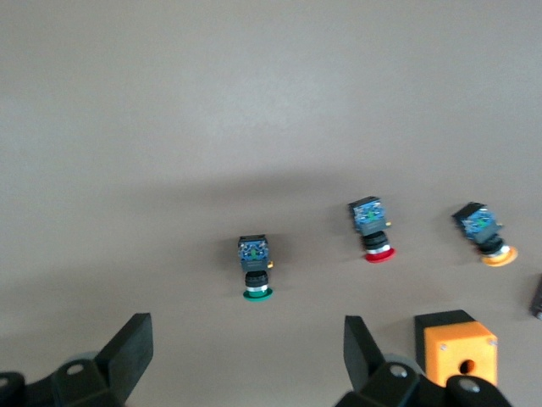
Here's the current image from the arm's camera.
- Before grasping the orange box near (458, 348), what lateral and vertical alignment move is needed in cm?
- Jog 23.8 cm right and 14.1 cm down.
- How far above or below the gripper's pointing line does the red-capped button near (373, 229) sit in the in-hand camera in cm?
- You need 0.4 cm up.
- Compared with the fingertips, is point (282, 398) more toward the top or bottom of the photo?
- Point (282, 398) is closer to the bottom edge than the fingertips.
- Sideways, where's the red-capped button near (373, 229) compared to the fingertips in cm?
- 13.4 cm right, approximately.
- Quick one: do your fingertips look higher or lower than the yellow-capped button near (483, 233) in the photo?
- The fingertips are lower in the photo.
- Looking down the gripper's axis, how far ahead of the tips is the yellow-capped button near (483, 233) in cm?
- Approximately 23.9 cm.
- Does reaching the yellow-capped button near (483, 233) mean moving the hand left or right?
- My answer: right.
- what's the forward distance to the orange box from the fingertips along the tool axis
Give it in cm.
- Still 21.3 cm.
